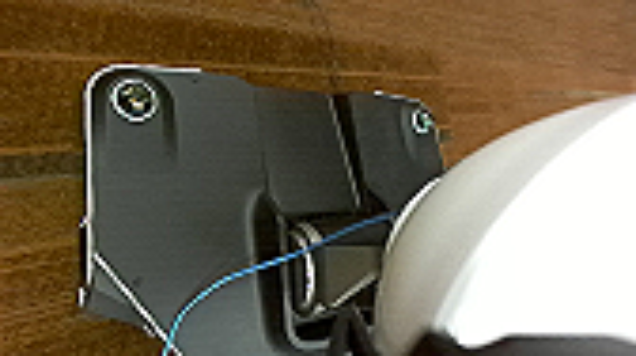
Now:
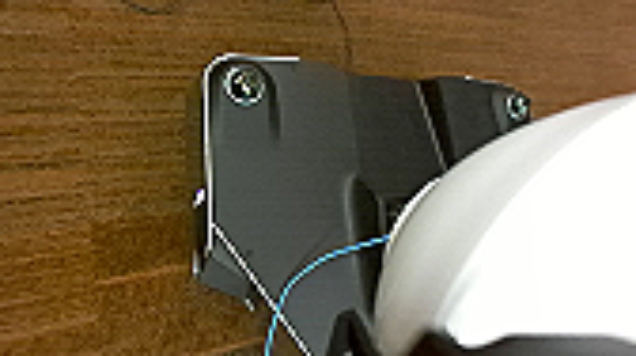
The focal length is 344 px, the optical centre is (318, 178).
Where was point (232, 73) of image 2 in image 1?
[120, 86]
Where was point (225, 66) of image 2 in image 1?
[111, 78]
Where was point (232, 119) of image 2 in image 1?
[120, 136]
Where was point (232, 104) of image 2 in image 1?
[120, 119]
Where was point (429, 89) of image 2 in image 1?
[341, 103]
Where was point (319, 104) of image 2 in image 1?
[222, 119]
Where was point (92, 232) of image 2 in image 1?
out of view
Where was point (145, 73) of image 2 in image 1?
[29, 74]
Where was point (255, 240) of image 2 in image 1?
[144, 268]
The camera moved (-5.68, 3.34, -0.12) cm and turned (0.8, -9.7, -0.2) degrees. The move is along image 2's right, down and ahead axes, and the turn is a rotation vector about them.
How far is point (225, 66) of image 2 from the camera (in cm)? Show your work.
In image 1: (111, 78)
Lens distortion: small
Without the rotation = (111, 78) rotated by (-0.8, 9.7, 0.2) degrees = (185, 90)
Disparity in x = 185 − 225 = -40 px
Pixels from centre = 185 − 318 = -133 px
Depth = (focal length × move right − pixels from centre × move ahead) ÷ disparity = (344 × (-5.68) − (-133) × (-0.12)) ÷ (-40) = (-1953.92 − 15.96) ÷ (-40) = -1969.88 ÷ (-40) = 49.2 cm
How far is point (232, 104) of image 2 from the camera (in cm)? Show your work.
In image 1: (120, 119)
Lens distortion: small
Without the rotation = (120, 119) rotated by (-0.8, 9.7, 0.2) degrees = (192, 128)
Disparity in x = 192 − 232 = -40 px
Pixels from centre = 192 − 318 = -126 px
Depth = (focal length × move right − pixels from centre × move ahead) ÷ disparity = (344 × (-5.68) − (-126) × (-0.12)) ÷ (-40) = (-1953.92 − 15.12) ÷ (-40) = -1969.04 ÷ (-40) = 49.2 cm
